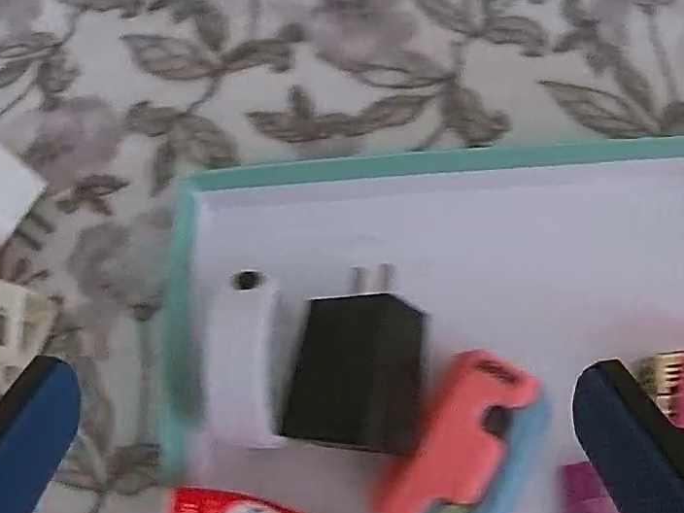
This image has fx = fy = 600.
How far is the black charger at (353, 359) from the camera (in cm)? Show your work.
Physical size ≈ 4.2 cm
Edges: (300, 349), (422, 372)
Size in pixels = √((422 - 300)² + (372 - 349)²) = 124 px
Depth = focal length · physical size / size in pixels = 600 · 4.2 / 124 = 20.3 cm
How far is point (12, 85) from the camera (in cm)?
30.0
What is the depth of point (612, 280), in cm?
22.1
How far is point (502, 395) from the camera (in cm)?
18.8
